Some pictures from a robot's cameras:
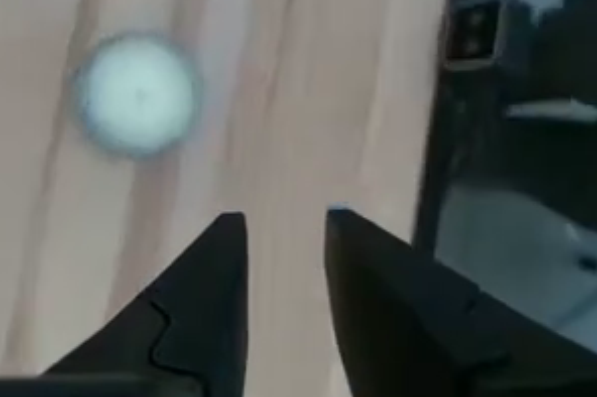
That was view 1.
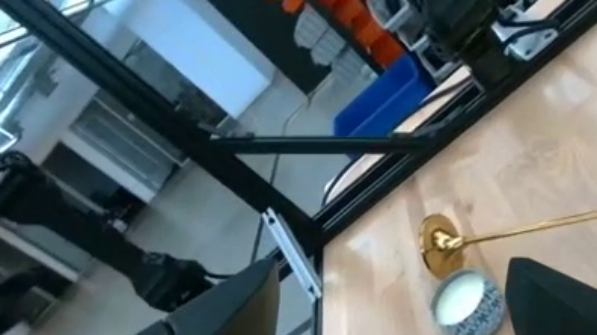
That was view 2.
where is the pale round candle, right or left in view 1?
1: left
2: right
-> 1: left
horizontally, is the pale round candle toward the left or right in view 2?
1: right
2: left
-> 1: right
